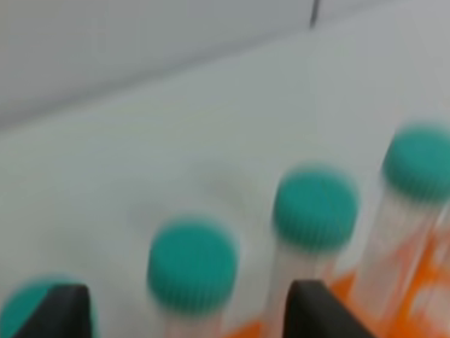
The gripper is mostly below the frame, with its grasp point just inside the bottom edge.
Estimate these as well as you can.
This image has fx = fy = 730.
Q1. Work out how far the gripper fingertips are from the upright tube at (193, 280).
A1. approx. 3.7 centimetres

